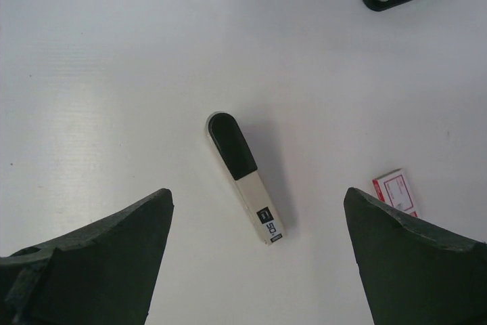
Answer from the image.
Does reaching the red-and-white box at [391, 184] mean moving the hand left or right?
right
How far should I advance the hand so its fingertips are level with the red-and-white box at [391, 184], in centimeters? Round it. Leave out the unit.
11
